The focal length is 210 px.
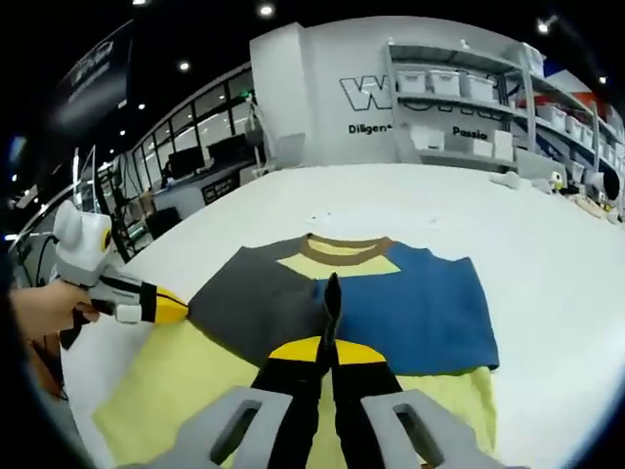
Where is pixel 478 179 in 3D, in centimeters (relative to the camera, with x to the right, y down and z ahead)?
(56.1, -23.8, 56.9)

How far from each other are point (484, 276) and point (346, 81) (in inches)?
102.73

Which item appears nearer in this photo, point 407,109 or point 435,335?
point 435,335

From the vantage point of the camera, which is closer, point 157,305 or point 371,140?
point 157,305

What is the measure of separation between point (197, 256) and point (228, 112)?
3734mm

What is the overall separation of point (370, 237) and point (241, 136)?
325.9 centimetres

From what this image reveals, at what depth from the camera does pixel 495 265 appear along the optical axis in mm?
209

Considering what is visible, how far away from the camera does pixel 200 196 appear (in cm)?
177.1

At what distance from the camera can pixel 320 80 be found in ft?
6.358

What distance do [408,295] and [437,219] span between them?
0.708 feet

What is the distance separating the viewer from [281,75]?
1.797 metres

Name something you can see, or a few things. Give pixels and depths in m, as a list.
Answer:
- garment (391, 303): 0.191 m
- yellow template (176, 391): 0.118 m

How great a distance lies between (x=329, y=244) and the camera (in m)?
0.302

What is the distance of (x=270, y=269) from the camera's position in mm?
266

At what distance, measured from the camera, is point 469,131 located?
1.731 metres

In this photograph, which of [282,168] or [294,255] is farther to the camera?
[282,168]

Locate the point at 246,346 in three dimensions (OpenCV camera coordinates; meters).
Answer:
(-0.072, 0.095, 0.166)

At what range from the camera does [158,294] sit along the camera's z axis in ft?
0.601
